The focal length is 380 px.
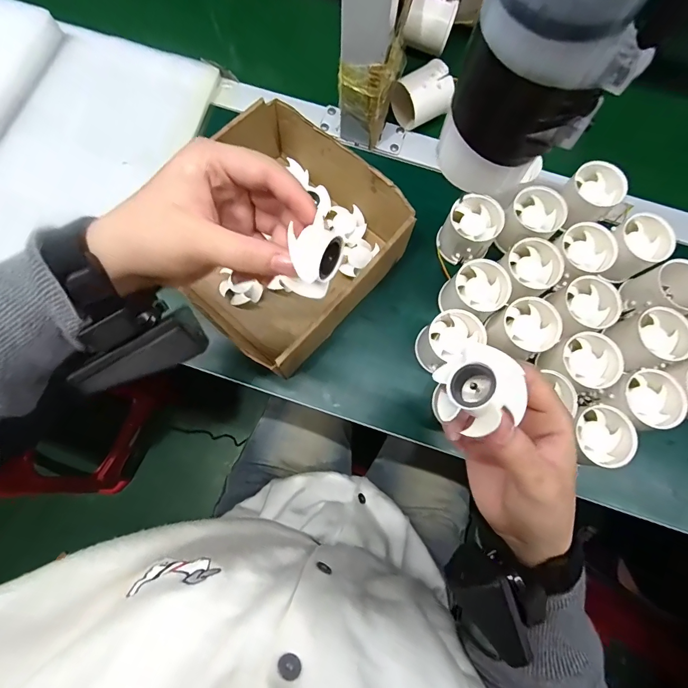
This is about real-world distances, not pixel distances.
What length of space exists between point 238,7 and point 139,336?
2.967 ft

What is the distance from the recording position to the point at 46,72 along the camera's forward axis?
17.22 inches

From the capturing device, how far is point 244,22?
31.58 inches

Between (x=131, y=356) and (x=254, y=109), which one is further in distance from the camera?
(x=254, y=109)

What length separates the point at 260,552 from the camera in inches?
10.87

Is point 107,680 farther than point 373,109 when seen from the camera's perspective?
No

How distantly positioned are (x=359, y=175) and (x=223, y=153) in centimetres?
21.0

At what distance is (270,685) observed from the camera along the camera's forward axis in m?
0.192

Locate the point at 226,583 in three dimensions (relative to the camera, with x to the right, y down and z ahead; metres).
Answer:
(-0.072, 0.147, 0.231)

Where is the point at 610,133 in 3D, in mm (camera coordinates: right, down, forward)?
(955, -752, 1345)

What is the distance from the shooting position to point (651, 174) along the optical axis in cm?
131.1

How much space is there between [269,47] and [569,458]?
1014mm

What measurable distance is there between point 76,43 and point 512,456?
0.627m

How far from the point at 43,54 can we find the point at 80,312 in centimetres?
44.1

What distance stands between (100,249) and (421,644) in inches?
11.39

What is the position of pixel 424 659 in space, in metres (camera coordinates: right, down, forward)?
(0.047, 0.183, 0.218)

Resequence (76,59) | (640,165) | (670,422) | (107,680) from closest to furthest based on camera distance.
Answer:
1. (107,680)
2. (670,422)
3. (76,59)
4. (640,165)

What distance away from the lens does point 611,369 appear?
34.1 centimetres

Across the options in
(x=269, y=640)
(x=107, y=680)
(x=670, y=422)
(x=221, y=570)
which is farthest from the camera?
(x=670, y=422)

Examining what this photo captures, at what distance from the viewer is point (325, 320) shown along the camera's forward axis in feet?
1.042

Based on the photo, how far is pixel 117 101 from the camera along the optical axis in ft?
1.529

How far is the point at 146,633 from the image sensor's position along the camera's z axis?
19.4 cm

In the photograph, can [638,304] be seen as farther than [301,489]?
No
